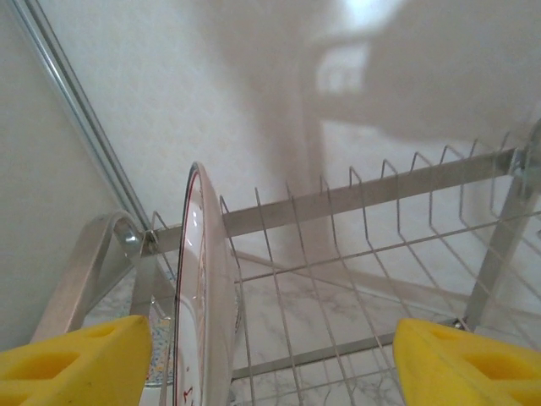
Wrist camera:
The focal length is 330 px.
- nearer the camera, the point at (x=85, y=294) or the point at (x=104, y=55): The point at (x=85, y=294).
- the point at (x=90, y=183) or the point at (x=276, y=22) farther away: The point at (x=90, y=183).
- lens-to-point at (x=56, y=181) distance: 685 mm.
- farther from camera (the point at (x=516, y=30) vs the point at (x=108, y=290)): The point at (x=108, y=290).
- the point at (x=104, y=55)–the point at (x=56, y=181) distance: 287 mm.
- measured distance the point at (x=516, y=30) to the point at (x=276, y=22): 236 mm.
